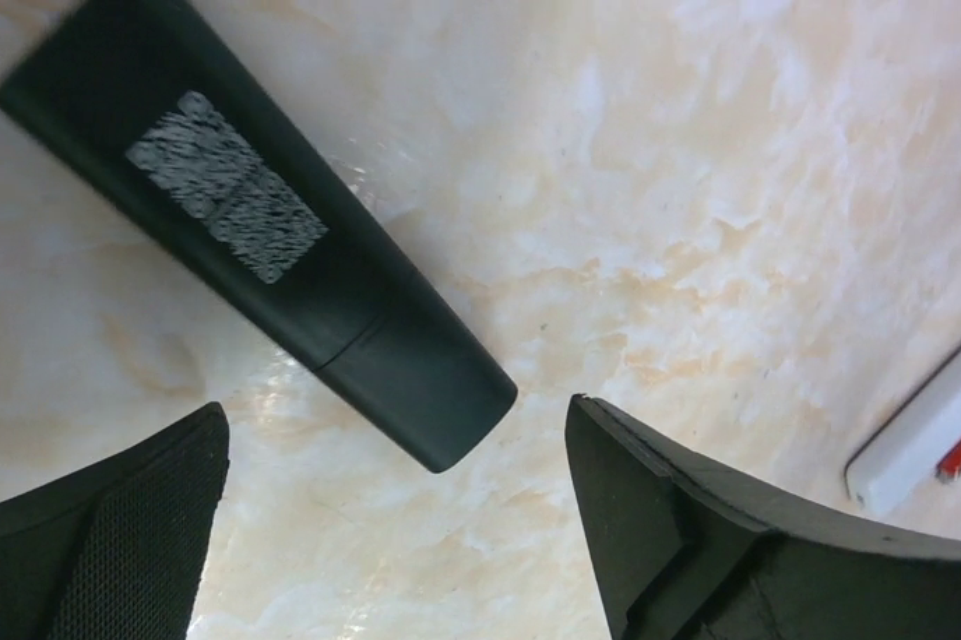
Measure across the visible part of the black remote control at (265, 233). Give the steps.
Real size ≈ 3.8 cm
Endpoints: (217, 290), (326, 162)
Apparent size = √((326 - 217)² + (290 - 162)²) = 168 px
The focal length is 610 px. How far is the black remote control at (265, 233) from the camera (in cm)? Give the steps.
Depth = focal length × real size / apparent size = 610 × 3.8 / 168 = 13.8 cm
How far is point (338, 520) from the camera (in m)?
0.20
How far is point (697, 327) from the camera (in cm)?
24.0
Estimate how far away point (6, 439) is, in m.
0.14
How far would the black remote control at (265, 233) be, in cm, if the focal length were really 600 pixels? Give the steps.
Depth = focal length × real size / apparent size = 600 × 3.8 / 168 = 13.6 cm
